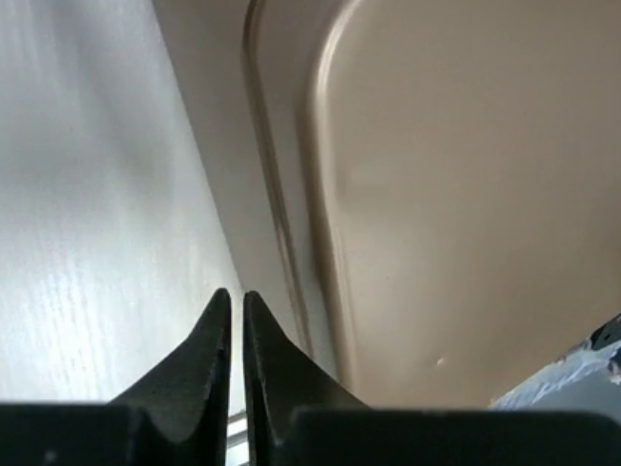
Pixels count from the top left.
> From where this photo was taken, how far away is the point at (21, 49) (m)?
0.130 m or so.
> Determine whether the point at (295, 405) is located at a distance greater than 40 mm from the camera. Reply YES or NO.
YES
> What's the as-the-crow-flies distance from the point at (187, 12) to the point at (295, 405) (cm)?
8.4 cm
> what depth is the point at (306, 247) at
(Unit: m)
The camera is 0.118 m from the point at (306, 247).
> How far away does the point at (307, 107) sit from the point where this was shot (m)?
0.094 m, roughly.
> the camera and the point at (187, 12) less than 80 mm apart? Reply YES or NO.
NO
